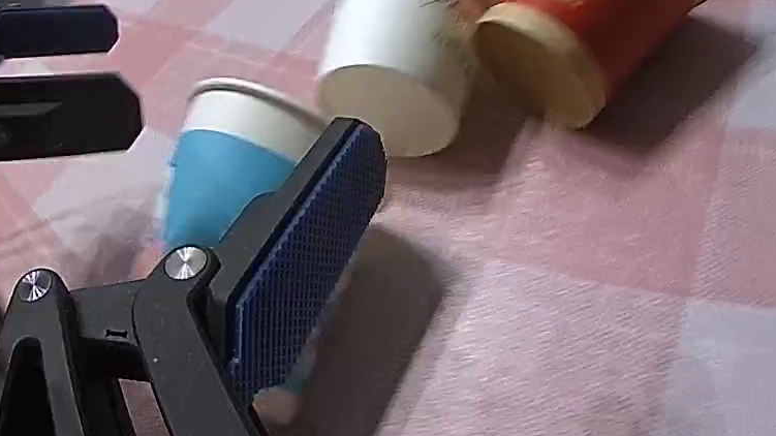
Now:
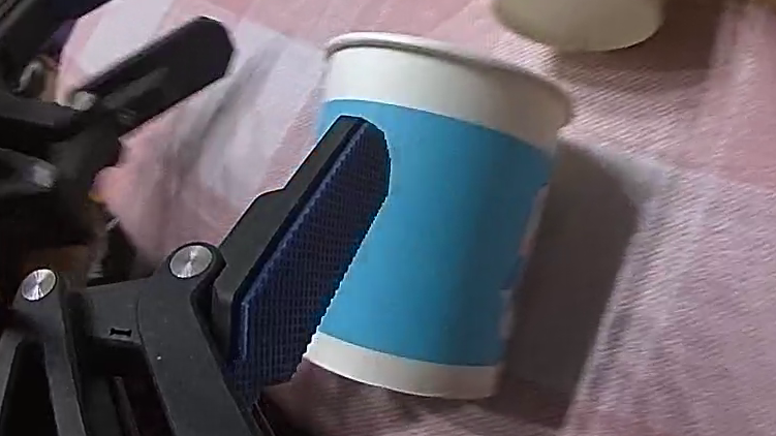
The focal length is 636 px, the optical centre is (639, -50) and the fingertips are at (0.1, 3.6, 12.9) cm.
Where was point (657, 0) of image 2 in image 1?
[455, 106]
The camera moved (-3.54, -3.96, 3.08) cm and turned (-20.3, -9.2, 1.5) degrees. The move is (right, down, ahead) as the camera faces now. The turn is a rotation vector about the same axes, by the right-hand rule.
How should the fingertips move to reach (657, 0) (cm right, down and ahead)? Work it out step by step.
Same point in image 1: (455, 106)
Lens distortion: small
Without the rotation = (455, 106) rotated by (20.3, 9.2, -1.5) degrees = (566, -121)
Parallax in y = -121 − 0 = -121 px
Pixels from centre = -121 − (-50) = -71 px
Depth = (focal length × move down − pixels from centre × move ahead) / parallax = (636 × (-3.96) − (-71) × 3.08) / (-121) = (-2518.56 − (-218.68)) / (-121) = -2299.88 / (-121) = 19.0 cm
Right of the camera = (x − centre x) × depth / focal length = (657 − 639) × 19.0 / 636 = 0.5 cm
Down from the camera = (y − centre y) × depth / focal length = (0 − (-50)) × 19.0 / 636 = 1.5 cm
Offset = (right, down, depth) − fingertips = (0.5, 1.5, 19.0) − (0.1, 3.6, 12.9) = (0.4, -2.1, 6.1) cm
Between the fingers? no
